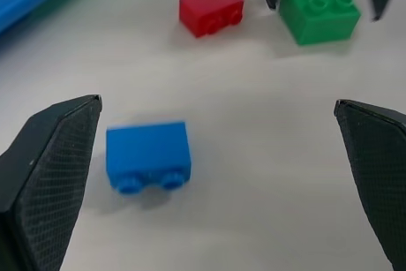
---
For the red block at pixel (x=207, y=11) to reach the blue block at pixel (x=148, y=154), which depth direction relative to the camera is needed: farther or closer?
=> closer
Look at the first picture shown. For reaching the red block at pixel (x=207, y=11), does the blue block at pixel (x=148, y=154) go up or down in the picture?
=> up
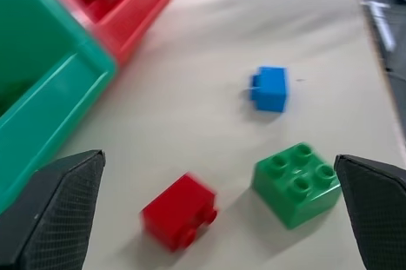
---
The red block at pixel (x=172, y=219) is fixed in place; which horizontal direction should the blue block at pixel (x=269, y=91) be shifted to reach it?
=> left
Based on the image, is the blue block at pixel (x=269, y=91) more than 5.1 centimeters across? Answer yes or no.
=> no
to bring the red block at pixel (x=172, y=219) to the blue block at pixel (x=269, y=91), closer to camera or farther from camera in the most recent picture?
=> farther
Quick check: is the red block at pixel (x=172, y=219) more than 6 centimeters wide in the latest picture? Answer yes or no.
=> no
